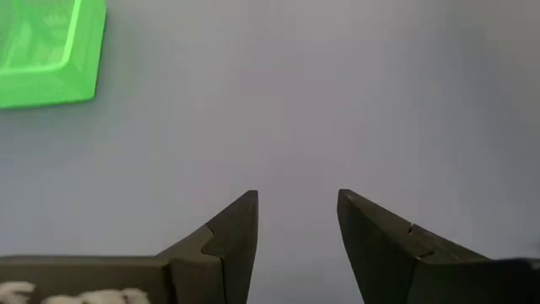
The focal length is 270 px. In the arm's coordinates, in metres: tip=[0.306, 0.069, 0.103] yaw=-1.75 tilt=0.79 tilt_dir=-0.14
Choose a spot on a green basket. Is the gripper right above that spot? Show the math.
Green basket: at (51, 29)
Going straight down, the gripper lands at: (290, 236)
Gap right in the image: about -0.241 m
Gap up in the image: about 0.201 m
Image right, in the arm's axes = (cos(yaw), sin(yaw)) = (cos(-1.75), sin(-1.75)) = (-0.178, -0.984)
Image up, in the arm's axes = (-sin(yaw), cos(yaw)) = (0.984, -0.178)
Move = gap right * image right + gap up * image up = -0.241 * (-0.178, -0.984) + 0.201 * (0.984, -0.178) = (0.241, 0.201) m
Goal = tip + move = (0.306, 0.069) + (0.241, 0.201) = (0.547, 0.270) m
Distance to move = sqrt(0.241^2 + 0.201^2) = 0.314 m
Lined up (within 0.02 m)? 0.314 >= 0.02, so no
